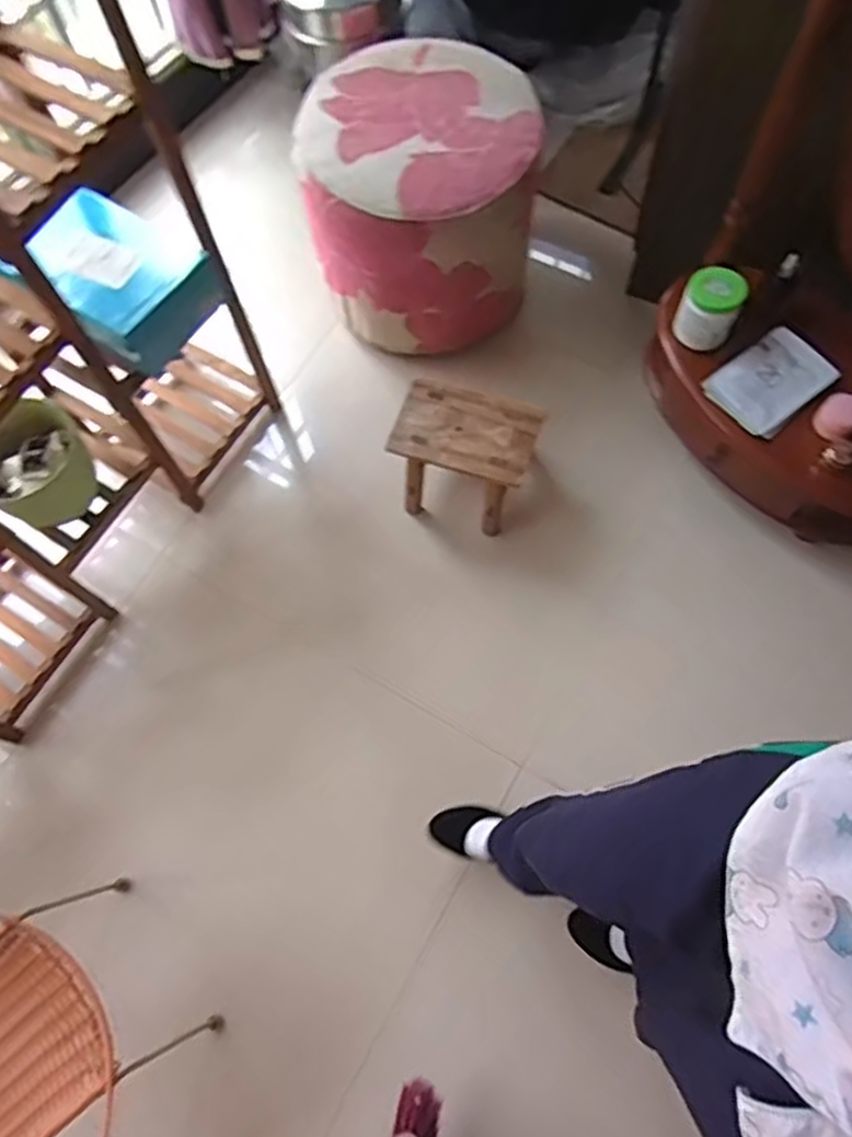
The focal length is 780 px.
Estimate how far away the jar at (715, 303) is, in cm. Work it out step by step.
Endpoints: (730, 267), (688, 349)
Actual size ≈ 16.5 cm
Size in the image = √((730 − 688)² + (349 − 267)²) = 92 px
Distance = focal length × actual size ÷ size in the image = 780 × 16.5 ÷ 92 = 139.9 cm
